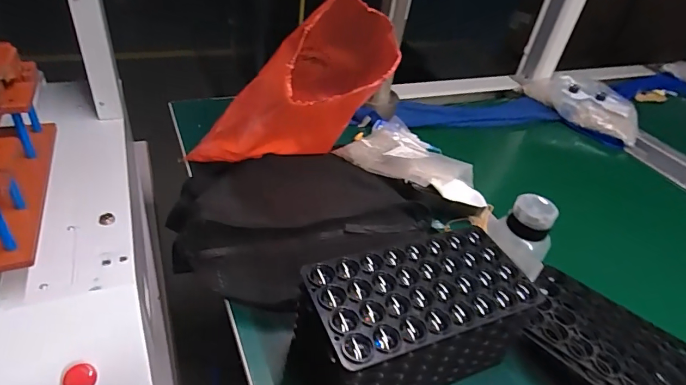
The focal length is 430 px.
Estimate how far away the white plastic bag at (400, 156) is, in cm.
67.3
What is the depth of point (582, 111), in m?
0.917
